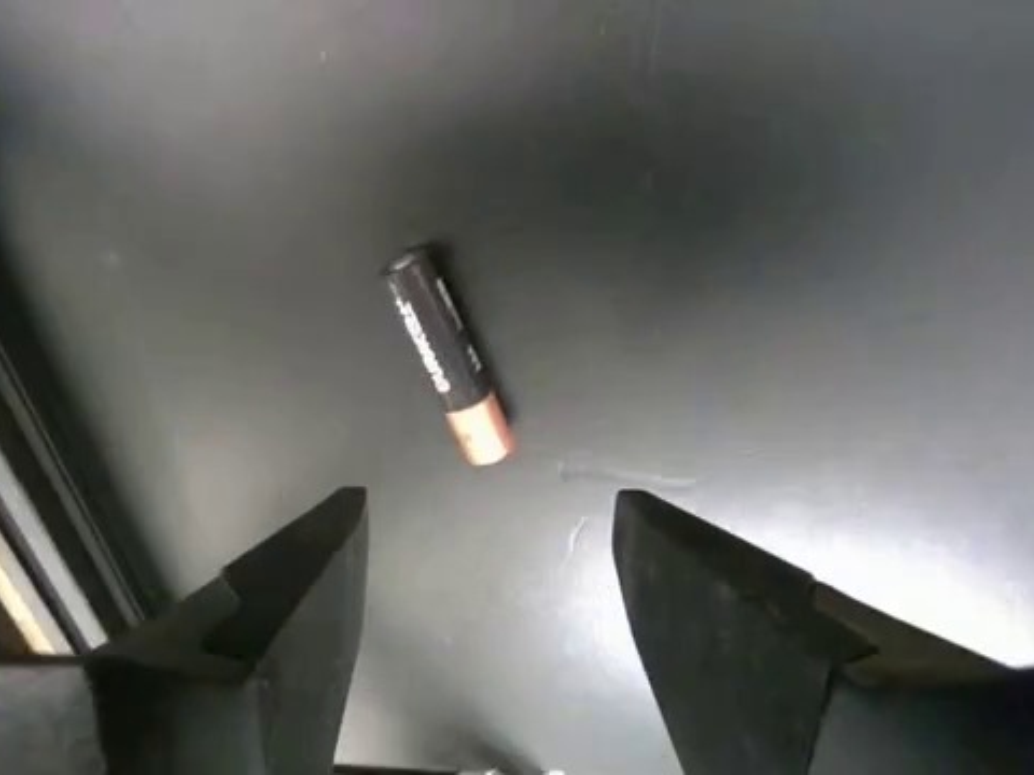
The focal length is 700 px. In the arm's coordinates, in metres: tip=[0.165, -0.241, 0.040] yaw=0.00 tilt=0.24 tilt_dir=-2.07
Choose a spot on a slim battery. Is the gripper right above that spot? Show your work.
Slim battery: at (423, 300)
Going straight down, the gripper lands at: (500, 369)
Offset right in the picture ~ -0.016 m
Offset up in the picture ~ 0.017 m
Picture right, in the arm's axes = (cos(yaw), sin(yaw)) = (cos(0.00), sin(0.00)) = (1.000, 0.000)
Picture up, in the arm's axes = (-sin(yaw), cos(yaw)) = (0.000, 1.000)
Move = offset right * picture right + offset up * picture up = -0.016 * (1.000, 0.000) + 0.017 * (0.000, 1.000) = (-0.016, 0.017) m
Target = tip + move = (0.165, -0.241) + (-0.016, 0.017) = (0.149, -0.224) m
Distance to move = sqrt((-0.016)**2 + 0.017**2) = 0.023 m
Lined up (within 0.02 m)? 0.023 >= 0.02, so no
